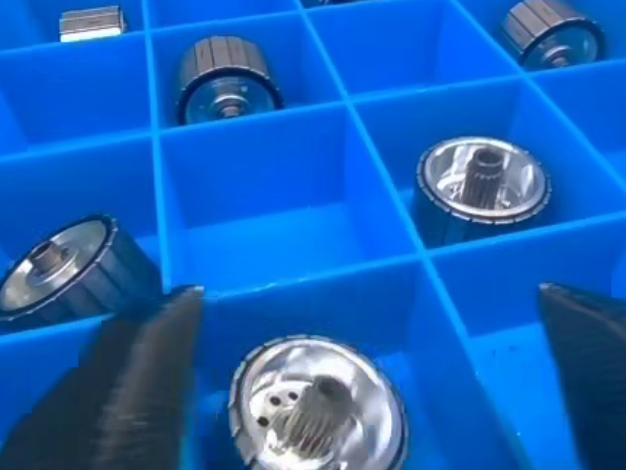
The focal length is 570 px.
Need to know the nearer one: the spot at pixel [305, 435] or the spot at pixel [122, 418]. Tell me briefly.
The spot at pixel [122, 418] is nearer the lens.
Please tell me the depth of the spot at pixel [242, 38] as seen from the camera. Tell me briefly.
Around 17.5 centimetres.
Is the gap between the camera and the spot at pixel [454, 315] smaller than 7 centimetres? (Y/N)
N
